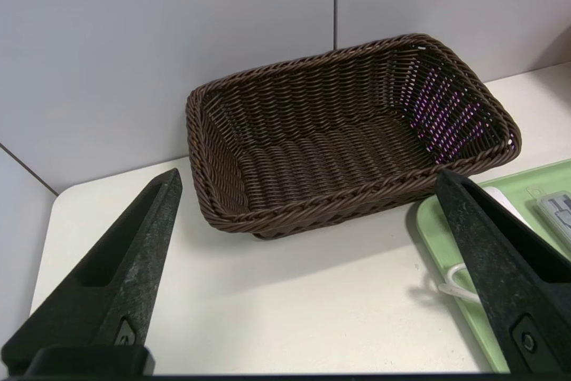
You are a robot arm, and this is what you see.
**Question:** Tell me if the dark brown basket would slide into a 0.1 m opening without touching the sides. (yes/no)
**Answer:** no

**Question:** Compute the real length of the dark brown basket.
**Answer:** At full length, the dark brown basket measures close to 0.296 m.

